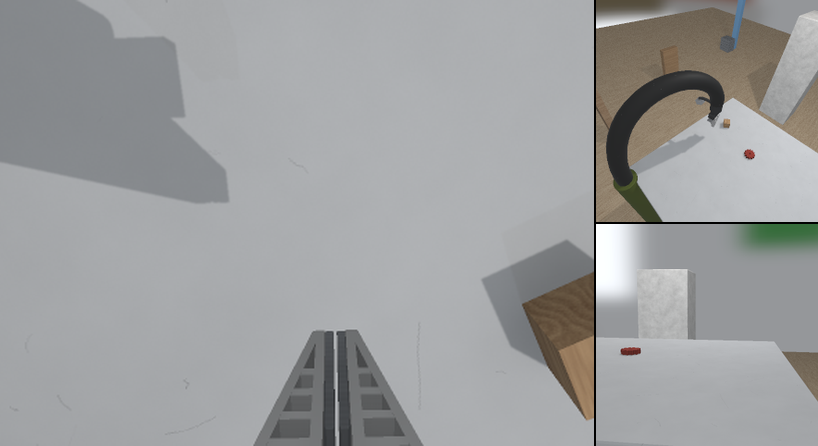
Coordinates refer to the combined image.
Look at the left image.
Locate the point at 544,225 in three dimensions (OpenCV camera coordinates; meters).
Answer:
(0.096, 0.001, 0.199)

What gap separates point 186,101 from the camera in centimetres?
18.8

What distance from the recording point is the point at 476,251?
0.203 metres

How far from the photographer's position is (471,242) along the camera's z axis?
7.96 inches

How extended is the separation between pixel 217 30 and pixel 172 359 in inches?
5.12

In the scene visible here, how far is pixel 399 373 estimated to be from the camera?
222mm

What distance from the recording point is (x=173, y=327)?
217 mm

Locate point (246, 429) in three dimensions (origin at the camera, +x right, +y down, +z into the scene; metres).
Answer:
(-0.022, 0.094, 0.233)

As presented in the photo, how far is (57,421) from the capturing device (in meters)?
0.233

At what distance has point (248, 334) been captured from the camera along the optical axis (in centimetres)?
21.7

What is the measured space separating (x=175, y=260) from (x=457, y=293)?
11.3 cm

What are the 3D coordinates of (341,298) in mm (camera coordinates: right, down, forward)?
(18, 31, 211)

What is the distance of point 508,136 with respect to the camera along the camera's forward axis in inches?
7.44

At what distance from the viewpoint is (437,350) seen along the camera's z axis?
8.59 inches
